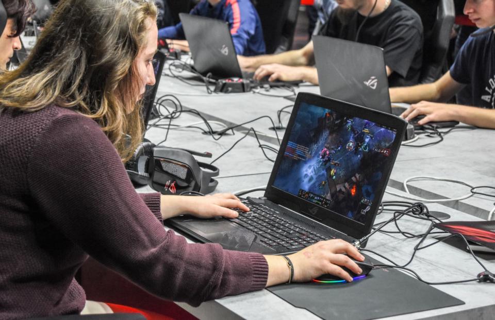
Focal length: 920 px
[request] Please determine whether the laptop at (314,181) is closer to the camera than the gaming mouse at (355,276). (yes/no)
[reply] no
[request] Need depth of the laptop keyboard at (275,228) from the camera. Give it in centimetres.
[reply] 188.7 cm
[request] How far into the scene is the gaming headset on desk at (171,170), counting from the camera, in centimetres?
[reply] 211.5 cm
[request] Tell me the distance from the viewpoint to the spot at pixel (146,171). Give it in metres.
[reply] 2.159 m
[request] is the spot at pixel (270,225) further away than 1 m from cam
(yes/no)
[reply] yes
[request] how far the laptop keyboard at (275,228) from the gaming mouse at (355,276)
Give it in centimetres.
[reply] 25.4 cm
